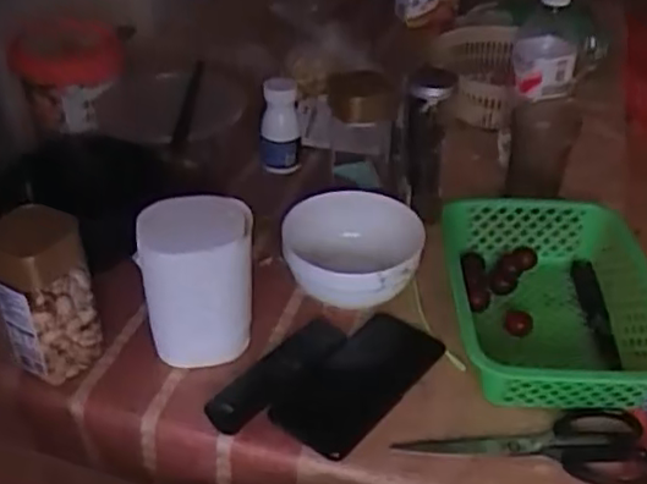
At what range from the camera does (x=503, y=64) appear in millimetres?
1143

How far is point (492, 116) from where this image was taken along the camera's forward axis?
40.14 inches

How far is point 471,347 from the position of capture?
605 millimetres

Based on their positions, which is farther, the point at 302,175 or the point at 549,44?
the point at 302,175

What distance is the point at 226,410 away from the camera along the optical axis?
1.998ft

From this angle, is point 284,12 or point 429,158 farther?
point 284,12

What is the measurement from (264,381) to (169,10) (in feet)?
2.577

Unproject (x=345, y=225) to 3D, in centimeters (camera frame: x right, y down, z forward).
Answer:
(2.2, -1.6, 76.3)

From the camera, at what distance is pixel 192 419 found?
633mm

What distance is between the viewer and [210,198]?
0.659 m

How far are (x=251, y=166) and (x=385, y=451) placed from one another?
369mm

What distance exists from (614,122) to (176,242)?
666mm

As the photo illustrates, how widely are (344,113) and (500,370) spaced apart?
340 mm

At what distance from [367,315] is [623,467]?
0.841 feet

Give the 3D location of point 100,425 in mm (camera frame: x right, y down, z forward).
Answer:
(-192, 159, 651)

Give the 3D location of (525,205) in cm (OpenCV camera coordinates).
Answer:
(20.4, -3.6, 77.5)

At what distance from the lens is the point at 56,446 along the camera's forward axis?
70.0 cm

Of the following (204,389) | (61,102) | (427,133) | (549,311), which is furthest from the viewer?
(61,102)

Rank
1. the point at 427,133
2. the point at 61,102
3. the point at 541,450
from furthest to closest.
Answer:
the point at 61,102, the point at 427,133, the point at 541,450

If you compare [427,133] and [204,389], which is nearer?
[204,389]

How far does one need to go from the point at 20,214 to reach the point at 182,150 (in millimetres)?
277

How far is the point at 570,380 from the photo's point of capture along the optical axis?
594mm

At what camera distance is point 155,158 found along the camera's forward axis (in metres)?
0.842
